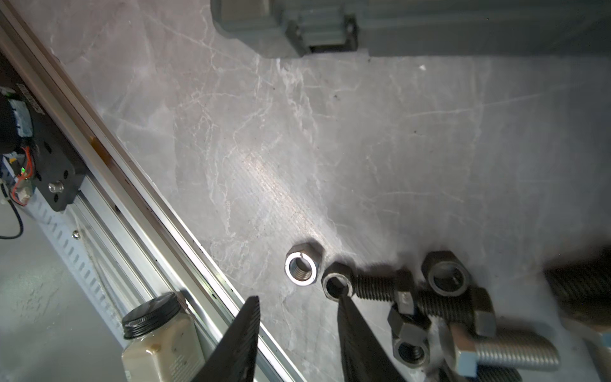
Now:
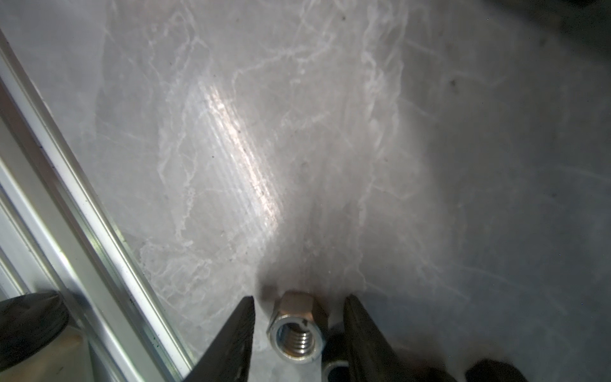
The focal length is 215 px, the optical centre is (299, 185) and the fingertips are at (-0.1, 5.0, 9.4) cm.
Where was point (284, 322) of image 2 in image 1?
[291, 258]
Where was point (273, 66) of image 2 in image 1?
[249, 123]
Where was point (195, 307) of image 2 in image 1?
[246, 275]
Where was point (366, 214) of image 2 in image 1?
[319, 182]
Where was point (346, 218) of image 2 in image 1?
[310, 188]
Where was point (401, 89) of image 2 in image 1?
[312, 109]
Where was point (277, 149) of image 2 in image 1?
[263, 163]
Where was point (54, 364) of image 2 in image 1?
[179, 330]
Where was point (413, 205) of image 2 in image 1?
[342, 167]
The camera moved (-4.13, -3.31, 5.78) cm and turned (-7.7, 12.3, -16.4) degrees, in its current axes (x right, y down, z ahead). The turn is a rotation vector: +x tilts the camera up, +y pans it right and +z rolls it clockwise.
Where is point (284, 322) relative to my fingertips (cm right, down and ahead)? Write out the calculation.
Same point in image 1: (291, 258)
Lens distortion: small
Corrected for the turn = (291, 258) rotated by (7.7, -12.3, 16.4) degrees = (229, 218)
Disparity in y = 218 - 322 = -104 px
Pixels from centre = 218 - 185 = 33 px
Depth = (focal length * move down - pixels from centre * move ahead) / disparity = (215 * (-3.31) - 33 * 5.78) / (-104) = (-711.65 - 190.74) / (-104) = -902.39 / (-104) = 8.7 cm
Right of the camera: about -0.6 cm
Down from the camera: about 5.2 cm
From the fingertips = (right, down, depth) - fingertips = (-0.6, 5.2, 8.7) - (-0.1, 5.0, 9.4) = (-0.5, 0.2, -0.7) cm
Would the fingertips close on that exact spot? yes
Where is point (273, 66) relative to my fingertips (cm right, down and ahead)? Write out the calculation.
Same point in image 1: (249, 123)
Lens distortion: small
Corrected for the turn = (249, 123) rotated by (7.7, -12.3, 16.4) degrees = (220, 64)
Disparity in x = 220 - 273 = -53 px
Pixels from centre = 220 - 299 = -79 px
Depth = (focal length * move right - pixels from centre * move ahead) / disparity = (215 * (-4.13) - (-79) * 5.78) / (-53) = (-887.95 - (-456.62)) / (-53) = -431.33 / (-53) = 8.1 cm
Right of the camera: about -1.0 cm
Down from the camera: about -4.2 cm
From the fingertips = (right, down, depth) - fingertips = (-1.0, -4.2, 8.1) - (-0.1, 5.0, 9.4) = (-0.9, -9.2, -1.3) cm
Would the fingertips close on that exact spot? no
